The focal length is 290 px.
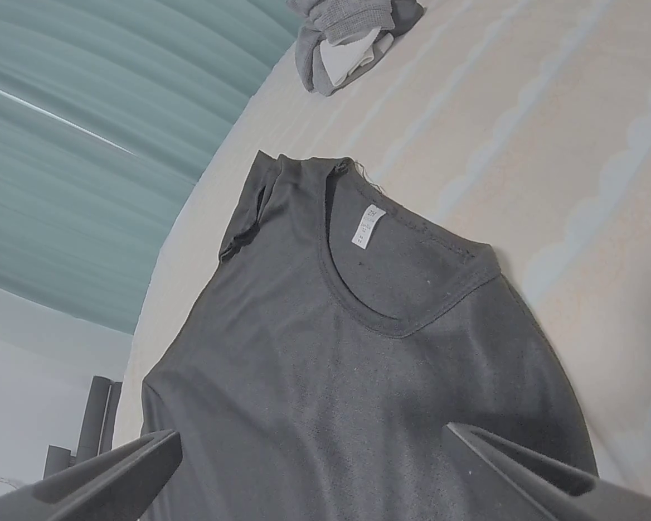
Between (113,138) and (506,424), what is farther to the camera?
(113,138)

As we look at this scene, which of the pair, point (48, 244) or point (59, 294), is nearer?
point (48, 244)

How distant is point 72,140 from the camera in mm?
1249

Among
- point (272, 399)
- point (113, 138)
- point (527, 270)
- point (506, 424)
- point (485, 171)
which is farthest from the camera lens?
point (113, 138)

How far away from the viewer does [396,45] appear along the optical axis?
0.31 metres

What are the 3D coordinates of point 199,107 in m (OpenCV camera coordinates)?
(-0.658, -0.828, 1.376)

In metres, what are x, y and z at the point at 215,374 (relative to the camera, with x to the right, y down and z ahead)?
(-0.123, 0.127, 0.297)

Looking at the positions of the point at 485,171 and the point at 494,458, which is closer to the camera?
the point at 494,458

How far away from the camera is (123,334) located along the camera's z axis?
229.0cm

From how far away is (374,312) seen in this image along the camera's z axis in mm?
176

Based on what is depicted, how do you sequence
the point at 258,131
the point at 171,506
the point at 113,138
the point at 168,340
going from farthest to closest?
the point at 113,138 → the point at 258,131 → the point at 168,340 → the point at 171,506

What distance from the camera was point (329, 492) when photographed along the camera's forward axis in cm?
13.2

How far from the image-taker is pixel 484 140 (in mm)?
167

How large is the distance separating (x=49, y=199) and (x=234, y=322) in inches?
80.73

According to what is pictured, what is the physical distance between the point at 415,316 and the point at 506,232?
64 millimetres

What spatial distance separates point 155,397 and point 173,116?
1.47 meters

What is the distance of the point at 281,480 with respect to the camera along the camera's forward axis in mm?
160

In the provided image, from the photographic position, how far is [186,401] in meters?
0.33

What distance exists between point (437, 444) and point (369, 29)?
400mm

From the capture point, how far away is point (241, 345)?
11.03 inches

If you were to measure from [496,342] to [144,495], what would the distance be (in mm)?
141

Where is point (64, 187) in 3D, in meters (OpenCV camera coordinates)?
(-1.624, -0.504, 1.386)

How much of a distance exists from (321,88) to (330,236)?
0.932 ft
